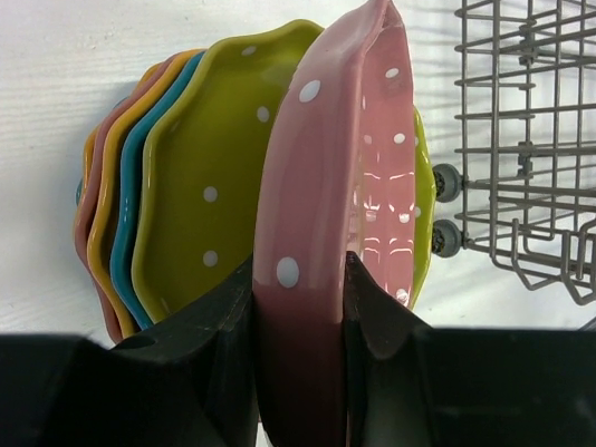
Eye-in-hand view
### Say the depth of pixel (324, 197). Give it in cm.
10.3

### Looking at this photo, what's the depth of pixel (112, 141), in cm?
18.1

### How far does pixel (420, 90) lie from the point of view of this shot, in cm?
38.7

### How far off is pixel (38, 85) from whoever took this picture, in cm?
24.2

